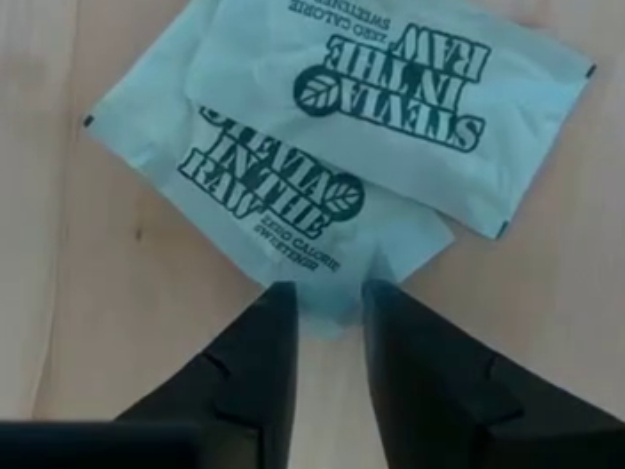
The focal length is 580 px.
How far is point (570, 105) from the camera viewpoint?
0.321ft

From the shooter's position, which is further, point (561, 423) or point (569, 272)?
point (569, 272)

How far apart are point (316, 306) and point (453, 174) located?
34mm

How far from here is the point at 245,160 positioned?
102 millimetres

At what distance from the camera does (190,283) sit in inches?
4.39

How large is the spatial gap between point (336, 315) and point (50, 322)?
59 mm

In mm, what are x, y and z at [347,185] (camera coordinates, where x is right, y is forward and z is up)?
(6, 102, 9)

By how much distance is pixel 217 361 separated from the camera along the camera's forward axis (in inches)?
2.87

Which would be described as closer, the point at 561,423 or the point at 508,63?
the point at 561,423

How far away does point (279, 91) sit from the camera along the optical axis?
0.098 m

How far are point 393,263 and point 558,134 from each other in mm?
36

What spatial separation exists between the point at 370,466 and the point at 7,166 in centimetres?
9.3

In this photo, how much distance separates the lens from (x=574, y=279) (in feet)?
0.344

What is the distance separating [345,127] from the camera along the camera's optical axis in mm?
98

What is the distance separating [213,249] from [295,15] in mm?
45

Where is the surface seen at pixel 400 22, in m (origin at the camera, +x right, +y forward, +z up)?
(0.015, 0.096, 0.036)

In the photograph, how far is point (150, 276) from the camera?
0.367ft

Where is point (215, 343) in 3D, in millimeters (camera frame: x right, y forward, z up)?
(-13, 78, -15)

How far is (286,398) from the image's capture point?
6.4 cm

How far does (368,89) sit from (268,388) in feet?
0.176

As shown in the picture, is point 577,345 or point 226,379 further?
point 577,345
